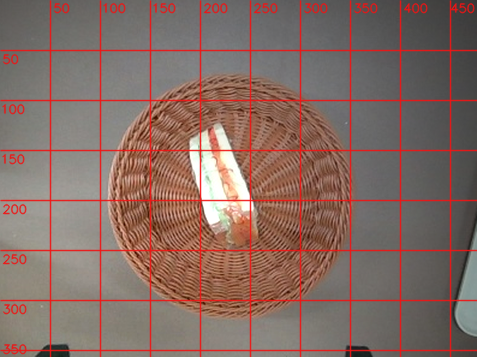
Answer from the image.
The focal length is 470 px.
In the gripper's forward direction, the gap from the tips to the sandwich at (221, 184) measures 34.8 centimetres.
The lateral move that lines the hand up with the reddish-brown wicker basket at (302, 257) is 8.6 centimetres right.
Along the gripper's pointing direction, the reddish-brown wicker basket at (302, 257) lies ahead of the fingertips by 41.8 centimetres.
